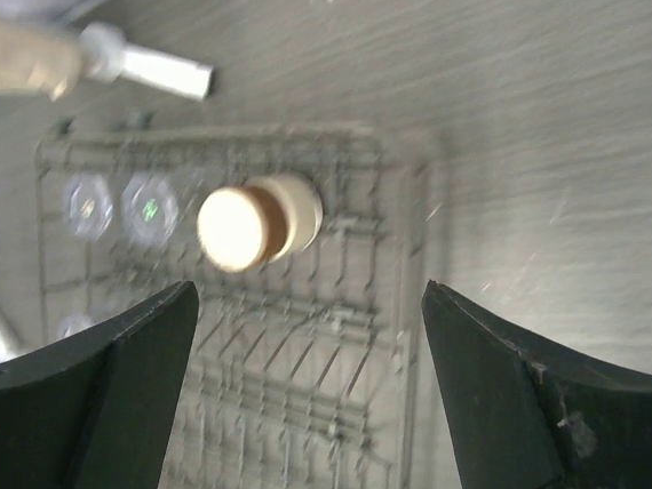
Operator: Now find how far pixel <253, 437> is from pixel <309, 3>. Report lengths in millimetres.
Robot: 445 mm
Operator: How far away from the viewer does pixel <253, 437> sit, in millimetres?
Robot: 493 mm
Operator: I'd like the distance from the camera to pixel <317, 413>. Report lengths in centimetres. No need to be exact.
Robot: 45 cm
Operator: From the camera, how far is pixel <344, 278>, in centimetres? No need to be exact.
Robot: 42 cm
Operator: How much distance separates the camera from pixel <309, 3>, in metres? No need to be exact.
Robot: 0.40 m
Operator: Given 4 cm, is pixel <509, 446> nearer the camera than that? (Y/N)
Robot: N
